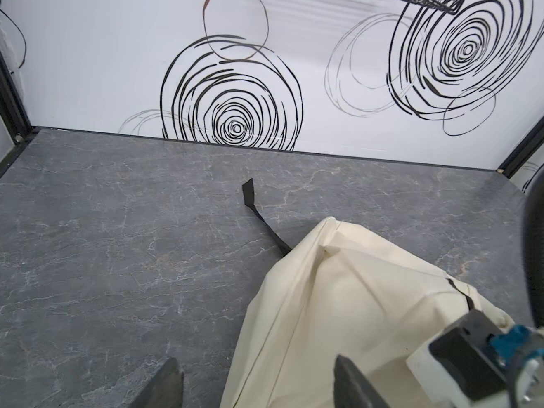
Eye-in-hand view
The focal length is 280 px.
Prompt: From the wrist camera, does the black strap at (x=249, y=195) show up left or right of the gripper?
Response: left

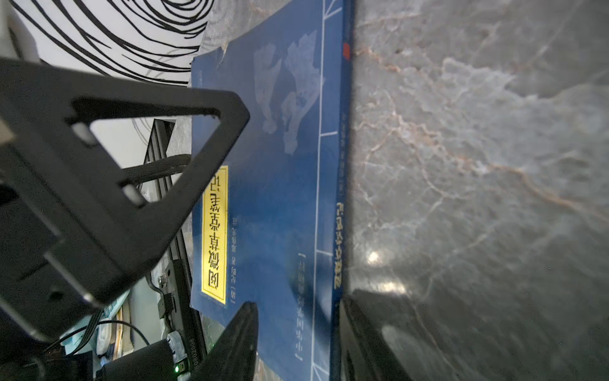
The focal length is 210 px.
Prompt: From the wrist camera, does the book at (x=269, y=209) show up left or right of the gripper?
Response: left

